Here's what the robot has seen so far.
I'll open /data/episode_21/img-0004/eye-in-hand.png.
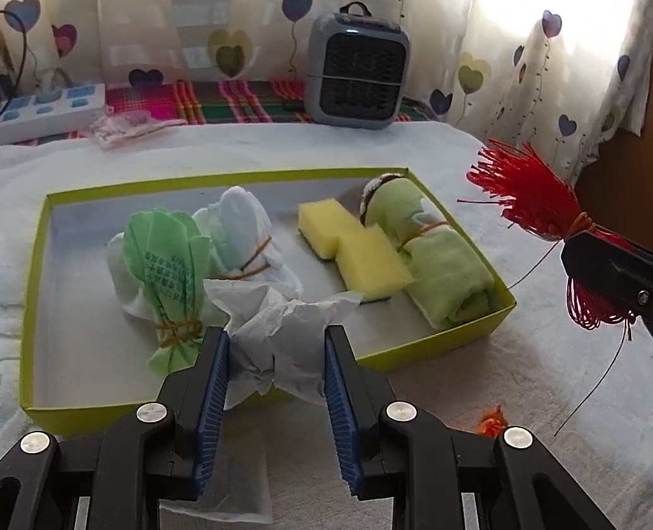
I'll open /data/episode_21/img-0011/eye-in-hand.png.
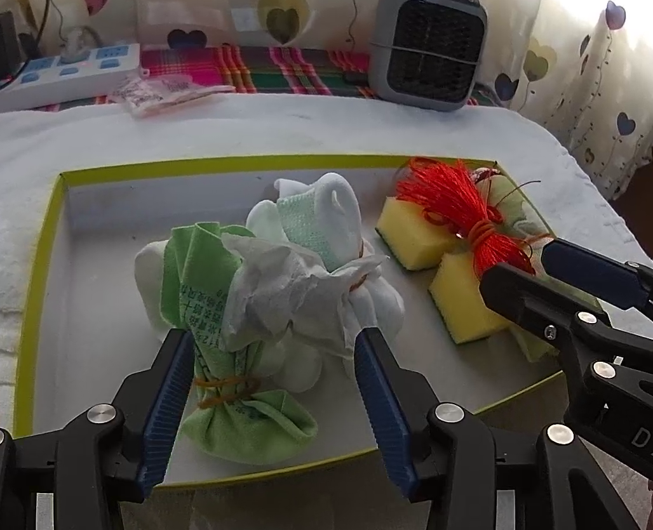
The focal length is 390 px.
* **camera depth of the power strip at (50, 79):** 0.26m
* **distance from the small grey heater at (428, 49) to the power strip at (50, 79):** 0.36m
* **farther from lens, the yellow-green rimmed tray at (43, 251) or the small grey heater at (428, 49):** the small grey heater
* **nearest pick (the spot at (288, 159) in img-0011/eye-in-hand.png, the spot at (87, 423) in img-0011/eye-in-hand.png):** the spot at (87, 423) in img-0011/eye-in-hand.png
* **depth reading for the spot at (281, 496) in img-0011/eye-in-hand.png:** 0.13m
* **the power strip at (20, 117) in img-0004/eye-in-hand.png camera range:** 0.30m
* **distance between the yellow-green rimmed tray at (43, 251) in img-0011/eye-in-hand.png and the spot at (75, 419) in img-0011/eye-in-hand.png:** 0.10m
